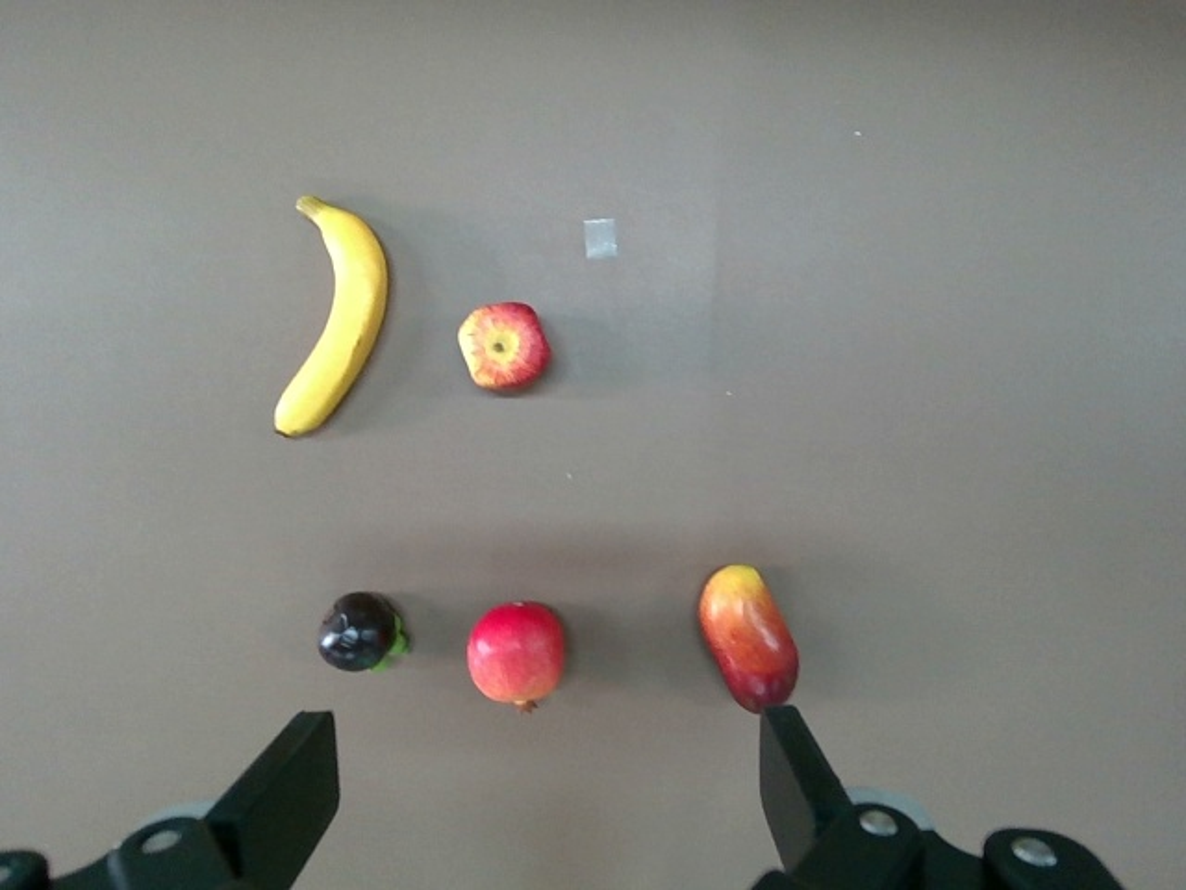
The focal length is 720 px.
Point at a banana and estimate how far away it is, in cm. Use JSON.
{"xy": [338, 316], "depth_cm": 55.3}
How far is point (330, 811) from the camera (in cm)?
15.5
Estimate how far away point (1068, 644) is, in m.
0.593
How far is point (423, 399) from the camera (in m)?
0.593
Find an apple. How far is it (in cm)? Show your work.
Position in the image: (504, 345)
Endpoints: (491, 305), (518, 388)
Size in pixels = √((518 − 491)² + (388 − 305)²) = 87 px
Physical size ≈ 6.3 cm
Depth = focal length × physical size ÷ size in pixels = 720 × 6.3 ÷ 87 = 52.1 cm
